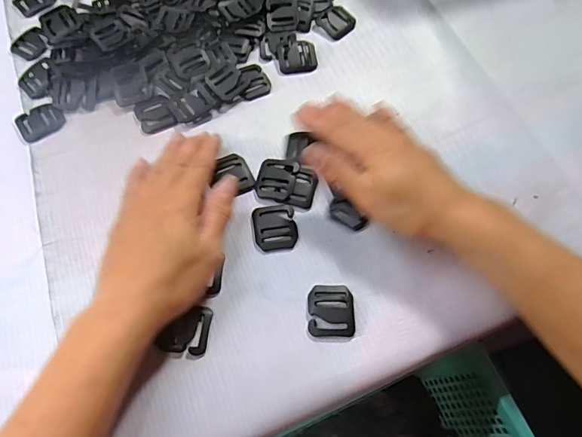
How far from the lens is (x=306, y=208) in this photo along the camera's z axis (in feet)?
1.067

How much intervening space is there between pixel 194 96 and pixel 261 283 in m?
0.174

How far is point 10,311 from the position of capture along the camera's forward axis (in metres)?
0.285

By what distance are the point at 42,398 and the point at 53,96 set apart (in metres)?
0.256

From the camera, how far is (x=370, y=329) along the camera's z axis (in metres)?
0.285

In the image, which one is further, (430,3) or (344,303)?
(430,3)

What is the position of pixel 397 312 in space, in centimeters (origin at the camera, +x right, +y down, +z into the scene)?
(7.2, 6.3, 29.0)

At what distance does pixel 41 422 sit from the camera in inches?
8.08

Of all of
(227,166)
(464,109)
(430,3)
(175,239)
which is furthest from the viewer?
(430,3)

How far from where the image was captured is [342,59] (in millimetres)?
394

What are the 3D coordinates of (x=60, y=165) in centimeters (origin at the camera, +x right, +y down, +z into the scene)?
(-18.1, -4.2, 33.7)

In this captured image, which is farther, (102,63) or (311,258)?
(102,63)

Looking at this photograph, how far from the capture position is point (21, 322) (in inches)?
11.13

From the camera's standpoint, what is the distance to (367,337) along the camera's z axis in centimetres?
28.2

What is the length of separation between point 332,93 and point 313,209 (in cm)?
11.3

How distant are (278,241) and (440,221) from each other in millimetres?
112

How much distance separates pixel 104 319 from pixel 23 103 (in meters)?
0.235

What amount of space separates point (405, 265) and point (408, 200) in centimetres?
5.6

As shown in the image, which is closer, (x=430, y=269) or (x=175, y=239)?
(x=175, y=239)

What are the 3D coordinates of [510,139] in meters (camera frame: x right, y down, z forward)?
(0.183, -0.066, 0.358)

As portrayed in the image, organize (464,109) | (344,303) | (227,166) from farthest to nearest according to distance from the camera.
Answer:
(464,109)
(227,166)
(344,303)

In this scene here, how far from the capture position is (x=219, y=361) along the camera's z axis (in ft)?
0.896

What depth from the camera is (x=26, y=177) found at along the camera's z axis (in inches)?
13.07
